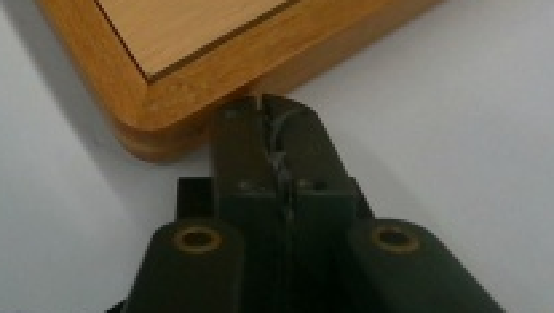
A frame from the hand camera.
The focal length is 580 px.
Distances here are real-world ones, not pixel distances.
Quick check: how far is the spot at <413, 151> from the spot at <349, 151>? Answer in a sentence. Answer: My estimate is 13 millimeters.
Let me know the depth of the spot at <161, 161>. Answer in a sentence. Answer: I'd say 113 millimeters.
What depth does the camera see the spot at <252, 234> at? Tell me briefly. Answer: Roughly 74 millimeters.
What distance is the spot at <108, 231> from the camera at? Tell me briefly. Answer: Estimated at 111 millimeters.
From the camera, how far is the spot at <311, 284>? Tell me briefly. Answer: About 77 millimeters.
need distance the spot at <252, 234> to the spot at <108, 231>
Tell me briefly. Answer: 48 millimeters
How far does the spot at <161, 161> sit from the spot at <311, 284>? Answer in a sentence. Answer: It's about 48 millimeters.
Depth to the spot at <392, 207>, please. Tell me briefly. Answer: Close to 120 millimeters.
